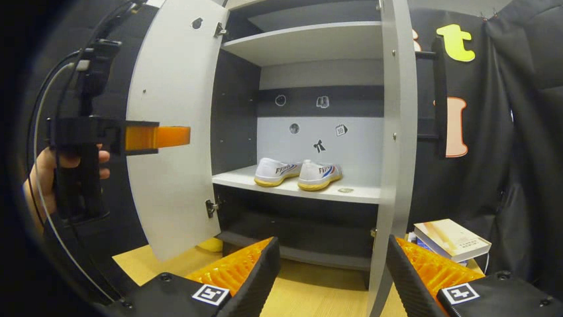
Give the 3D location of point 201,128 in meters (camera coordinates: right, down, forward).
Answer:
(-0.227, -0.090, 0.553)

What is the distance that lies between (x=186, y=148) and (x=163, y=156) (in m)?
0.07

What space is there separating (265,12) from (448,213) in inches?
49.13

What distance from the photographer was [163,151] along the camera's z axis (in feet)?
1.51

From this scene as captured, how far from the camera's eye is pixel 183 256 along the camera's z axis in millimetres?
619

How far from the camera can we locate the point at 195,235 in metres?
0.53

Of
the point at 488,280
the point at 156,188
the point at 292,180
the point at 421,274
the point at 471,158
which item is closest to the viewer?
the point at 488,280

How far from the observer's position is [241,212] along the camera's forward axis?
0.74 metres

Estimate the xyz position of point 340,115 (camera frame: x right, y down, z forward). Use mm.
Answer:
(190, -159, 658)

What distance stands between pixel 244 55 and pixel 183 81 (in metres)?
0.26

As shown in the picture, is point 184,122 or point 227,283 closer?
point 227,283

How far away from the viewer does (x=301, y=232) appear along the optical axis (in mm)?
618

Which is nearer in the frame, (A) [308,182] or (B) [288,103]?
(A) [308,182]

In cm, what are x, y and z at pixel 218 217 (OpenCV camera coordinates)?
(-20.6, 20.5, 62.2)

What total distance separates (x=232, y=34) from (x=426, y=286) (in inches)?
30.50

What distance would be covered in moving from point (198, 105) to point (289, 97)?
0.33m

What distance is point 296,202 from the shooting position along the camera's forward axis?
74.2cm

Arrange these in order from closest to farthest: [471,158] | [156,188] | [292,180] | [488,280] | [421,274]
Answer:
1. [488,280]
2. [421,274]
3. [156,188]
4. [292,180]
5. [471,158]

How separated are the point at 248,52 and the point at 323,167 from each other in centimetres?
48.5

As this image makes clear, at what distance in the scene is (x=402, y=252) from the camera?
103 mm

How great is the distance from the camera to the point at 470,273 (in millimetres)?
60

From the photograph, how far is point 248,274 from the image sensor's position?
0.329 ft

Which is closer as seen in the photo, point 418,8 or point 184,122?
point 184,122
